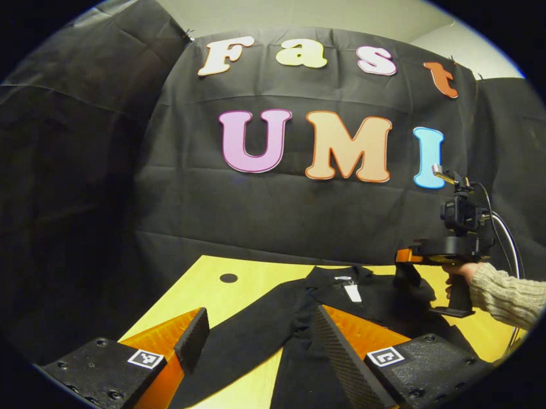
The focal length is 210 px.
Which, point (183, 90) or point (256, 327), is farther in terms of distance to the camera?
point (183, 90)

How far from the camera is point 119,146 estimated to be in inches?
22.60

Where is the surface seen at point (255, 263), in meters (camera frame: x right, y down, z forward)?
(-0.056, 0.215, 0.639)

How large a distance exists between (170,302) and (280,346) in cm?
26.4

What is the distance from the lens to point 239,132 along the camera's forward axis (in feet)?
2.535

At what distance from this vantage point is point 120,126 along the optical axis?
1.798ft

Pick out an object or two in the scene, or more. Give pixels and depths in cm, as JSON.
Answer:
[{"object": "yellow table", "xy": [211, 288], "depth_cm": 45.9}, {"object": "black jacket", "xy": [302, 340], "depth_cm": 29.1}]

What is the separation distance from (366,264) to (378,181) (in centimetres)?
37.9

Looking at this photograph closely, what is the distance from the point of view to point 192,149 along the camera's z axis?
2.666 ft

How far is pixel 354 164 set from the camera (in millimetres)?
701

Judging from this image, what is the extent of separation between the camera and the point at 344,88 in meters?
0.674

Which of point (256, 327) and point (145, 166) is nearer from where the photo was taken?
point (256, 327)

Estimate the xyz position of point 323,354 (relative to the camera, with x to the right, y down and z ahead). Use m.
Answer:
(0.090, 0.287, 0.255)

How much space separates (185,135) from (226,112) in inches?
8.73

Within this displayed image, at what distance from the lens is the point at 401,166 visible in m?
0.672

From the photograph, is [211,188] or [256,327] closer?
[256,327]

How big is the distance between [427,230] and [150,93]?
4.425ft

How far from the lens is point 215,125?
0.787m
